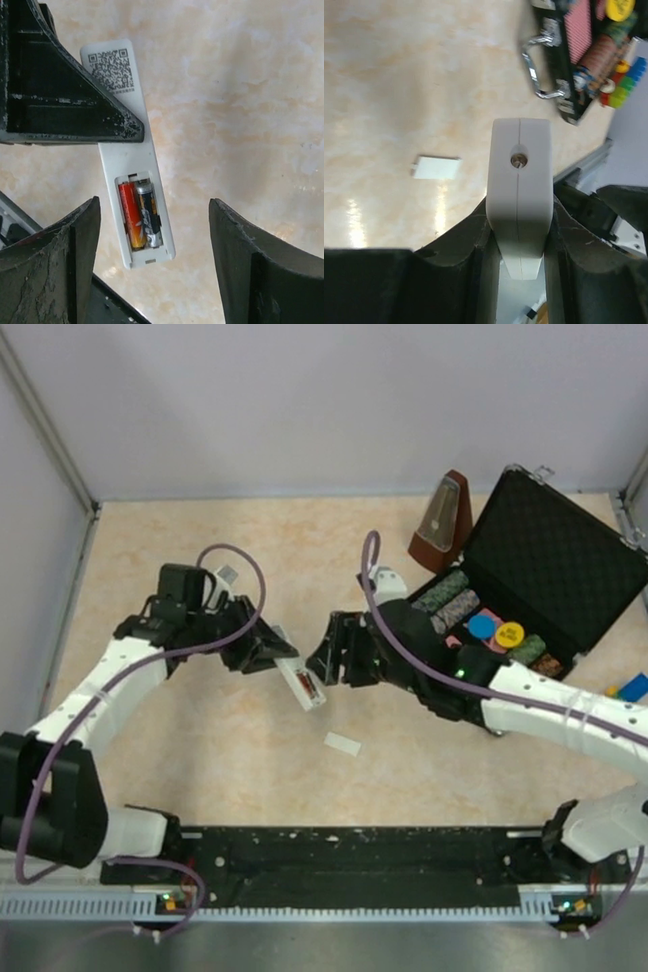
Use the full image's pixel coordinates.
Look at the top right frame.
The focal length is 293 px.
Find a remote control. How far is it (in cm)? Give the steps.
Location: (520, 182)
Edge pixels: (487, 198), (552, 198)
Apparent size = 552 - 487 = 65 px
Actual size ≈ 2.1 cm
Depth = focal length * actual size / apparent size = 293 * 2.1 / 65 = 9.5 cm
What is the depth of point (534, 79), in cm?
37.7
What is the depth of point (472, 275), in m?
0.077
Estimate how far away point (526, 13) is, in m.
0.324
